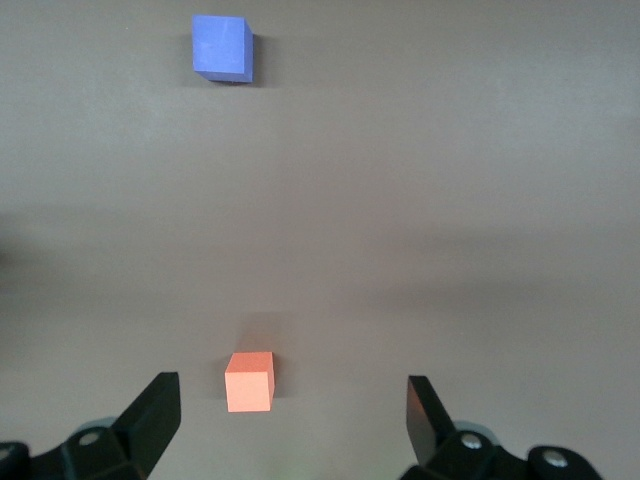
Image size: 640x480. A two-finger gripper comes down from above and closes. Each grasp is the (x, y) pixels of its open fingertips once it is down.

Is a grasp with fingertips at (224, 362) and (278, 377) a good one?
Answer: Yes

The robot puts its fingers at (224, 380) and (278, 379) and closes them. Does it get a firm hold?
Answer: Yes

